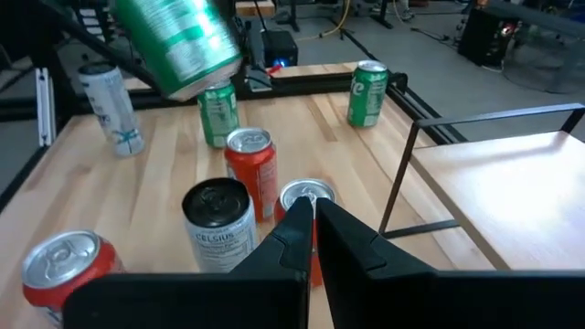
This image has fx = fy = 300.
**Question:** my fingertips and the red can located at [250, 150], less than 500 mm apart?
1) Yes
2) No
**Answer:** 1

